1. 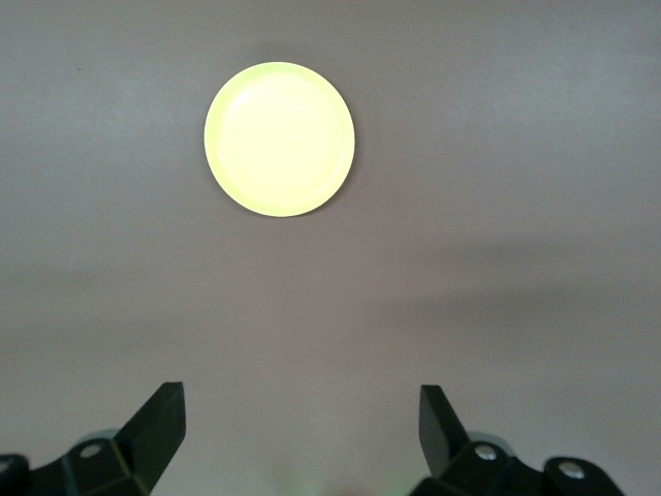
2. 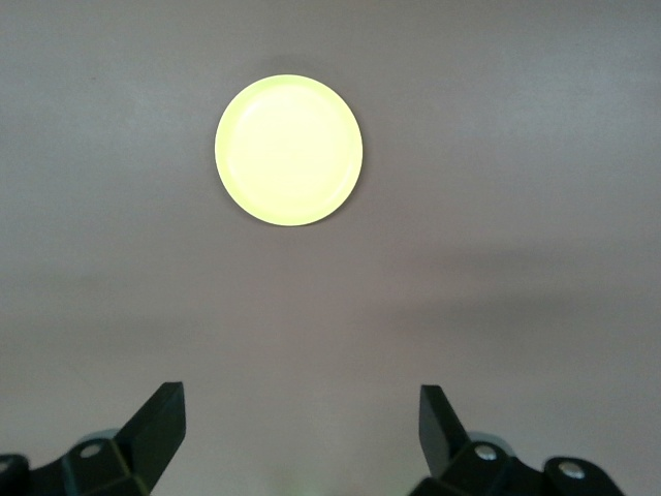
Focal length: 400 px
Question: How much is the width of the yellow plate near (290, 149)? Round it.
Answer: That'd be about 0.19 m.

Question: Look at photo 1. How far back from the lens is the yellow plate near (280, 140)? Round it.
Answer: It's 0.50 m away.

